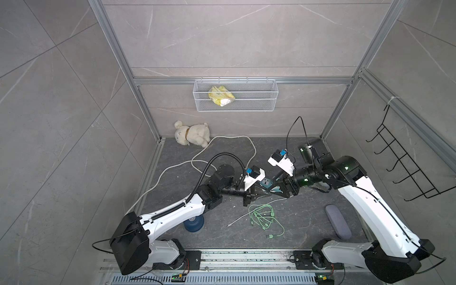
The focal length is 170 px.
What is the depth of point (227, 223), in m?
0.859
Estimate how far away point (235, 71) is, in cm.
91.0
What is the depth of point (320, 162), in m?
0.485
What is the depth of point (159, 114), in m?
1.131
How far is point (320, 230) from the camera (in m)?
0.834
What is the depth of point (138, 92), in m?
0.975
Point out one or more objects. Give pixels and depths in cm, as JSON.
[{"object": "yellow packet in basket", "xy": [219, 94], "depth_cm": 87.1}, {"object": "black wire hook rack", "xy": [402, 156], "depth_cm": 68.7}, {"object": "white plush teddy bear", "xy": [198, 134], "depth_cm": 111.2}, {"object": "aluminium base rail", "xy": [279, 266], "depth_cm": 74.3}]
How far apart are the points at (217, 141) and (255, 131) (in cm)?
28.0
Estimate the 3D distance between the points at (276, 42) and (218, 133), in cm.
65.9
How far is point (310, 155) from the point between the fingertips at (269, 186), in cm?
19.2
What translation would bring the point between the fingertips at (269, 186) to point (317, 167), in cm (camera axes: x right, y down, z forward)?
10.3, -8.3, -14.7
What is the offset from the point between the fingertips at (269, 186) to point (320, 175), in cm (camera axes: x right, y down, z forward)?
10.6, -6.0, -15.6
